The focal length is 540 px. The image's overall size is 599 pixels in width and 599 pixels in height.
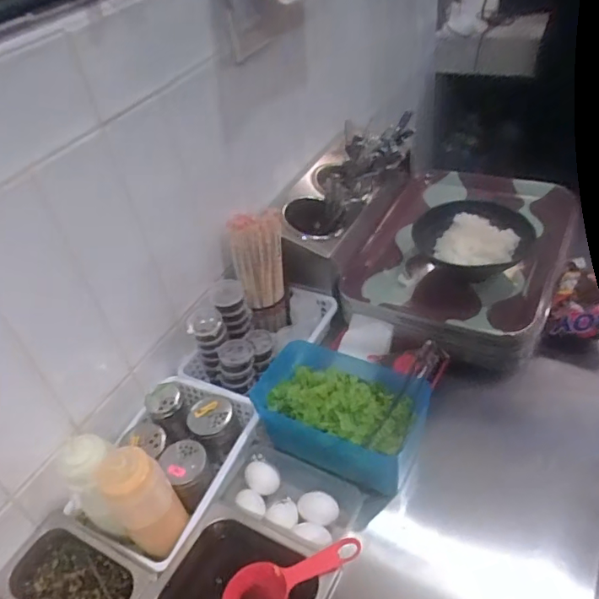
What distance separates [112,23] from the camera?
0.592m

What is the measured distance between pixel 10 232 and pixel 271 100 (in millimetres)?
534

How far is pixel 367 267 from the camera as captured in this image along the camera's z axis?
3.346ft

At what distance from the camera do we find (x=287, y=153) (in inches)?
41.01

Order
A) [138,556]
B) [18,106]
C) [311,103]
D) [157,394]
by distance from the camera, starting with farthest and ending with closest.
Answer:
1. [311,103]
2. [157,394]
3. [138,556]
4. [18,106]

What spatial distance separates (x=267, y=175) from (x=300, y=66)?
8.25 inches

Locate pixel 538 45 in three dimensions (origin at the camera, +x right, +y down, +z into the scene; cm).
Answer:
(63.9, -67.8, 144.5)

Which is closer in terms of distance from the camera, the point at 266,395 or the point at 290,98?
the point at 266,395

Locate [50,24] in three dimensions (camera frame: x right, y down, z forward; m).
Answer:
(-0.247, -0.272, 0.536)

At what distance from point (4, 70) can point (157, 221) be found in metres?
0.297

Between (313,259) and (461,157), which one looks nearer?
(313,259)

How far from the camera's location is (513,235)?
2.855 ft

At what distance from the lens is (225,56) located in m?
0.772

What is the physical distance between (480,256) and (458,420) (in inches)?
10.06

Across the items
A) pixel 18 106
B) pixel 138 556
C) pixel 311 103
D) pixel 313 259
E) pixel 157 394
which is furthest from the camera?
pixel 311 103

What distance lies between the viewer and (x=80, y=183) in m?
0.626

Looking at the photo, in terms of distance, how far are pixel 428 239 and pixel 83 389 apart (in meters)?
0.585

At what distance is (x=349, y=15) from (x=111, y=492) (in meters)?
1.072

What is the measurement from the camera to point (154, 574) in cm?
60.4

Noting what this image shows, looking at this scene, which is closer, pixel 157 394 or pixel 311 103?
pixel 157 394

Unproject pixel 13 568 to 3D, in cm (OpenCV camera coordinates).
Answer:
(-33.2, 31.2, 62.7)

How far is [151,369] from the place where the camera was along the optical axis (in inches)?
31.09

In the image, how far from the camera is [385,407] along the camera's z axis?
27.26 inches
